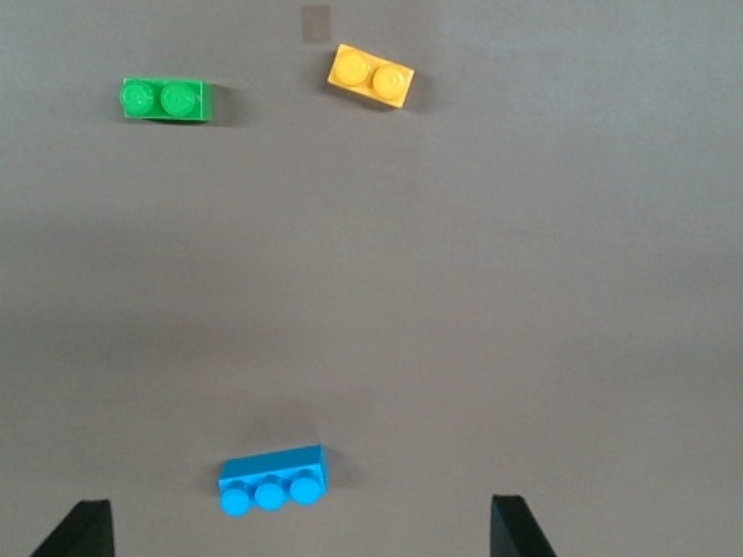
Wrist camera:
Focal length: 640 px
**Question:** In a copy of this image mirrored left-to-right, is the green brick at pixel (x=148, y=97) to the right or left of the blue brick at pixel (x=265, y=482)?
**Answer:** Right

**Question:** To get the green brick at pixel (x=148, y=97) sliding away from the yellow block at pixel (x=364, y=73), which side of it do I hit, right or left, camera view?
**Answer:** Right

